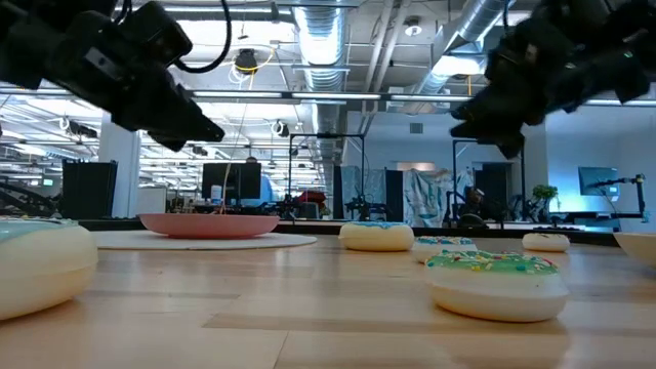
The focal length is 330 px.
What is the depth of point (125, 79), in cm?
27.9
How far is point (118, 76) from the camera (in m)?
0.27
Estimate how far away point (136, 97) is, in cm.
28.0
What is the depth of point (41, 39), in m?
0.29
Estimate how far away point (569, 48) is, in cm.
30.6
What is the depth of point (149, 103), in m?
0.30
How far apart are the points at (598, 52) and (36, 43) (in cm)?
56.2
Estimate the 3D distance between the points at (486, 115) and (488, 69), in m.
0.11
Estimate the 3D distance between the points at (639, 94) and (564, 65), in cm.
14.3
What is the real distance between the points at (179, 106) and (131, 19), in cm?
9.0
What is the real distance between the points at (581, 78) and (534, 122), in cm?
6.2
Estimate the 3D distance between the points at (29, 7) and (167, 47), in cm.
12.9
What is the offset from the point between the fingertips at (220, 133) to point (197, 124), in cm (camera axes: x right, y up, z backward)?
-1.9, 0.7, 0.9
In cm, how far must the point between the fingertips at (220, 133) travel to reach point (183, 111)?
3.7
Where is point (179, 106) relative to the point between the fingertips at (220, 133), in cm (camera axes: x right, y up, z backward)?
-3.4, 2.3, 1.1
